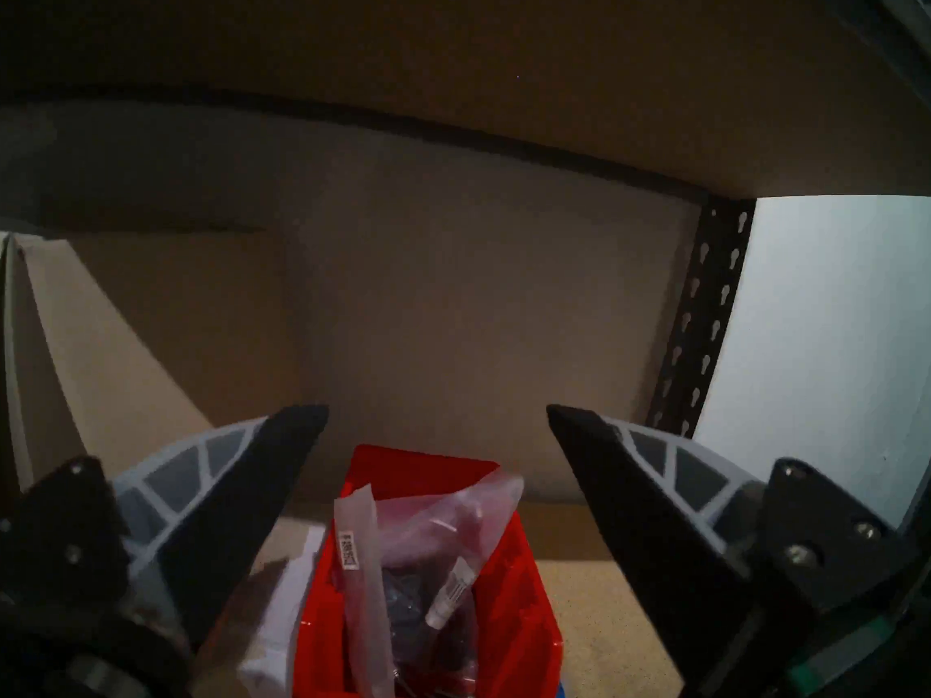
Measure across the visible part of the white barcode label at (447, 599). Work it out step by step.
Real size ≈ 3.1 cm
Edges: (432, 627), (468, 565)
Size in pixels = √((468 − 432)² + (627 − 565)²) = 72 px
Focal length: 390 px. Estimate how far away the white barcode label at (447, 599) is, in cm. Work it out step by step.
Distance = focal length × real size / size in pixels = 390 × 3.1 / 72 = 16.8 cm
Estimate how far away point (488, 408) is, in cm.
42.3
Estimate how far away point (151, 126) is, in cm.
33.2
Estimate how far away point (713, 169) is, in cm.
28.7
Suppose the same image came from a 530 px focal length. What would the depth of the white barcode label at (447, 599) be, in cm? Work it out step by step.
Distance = focal length × real size / size in pixels = 530 × 3.1 / 72 = 22.8 cm
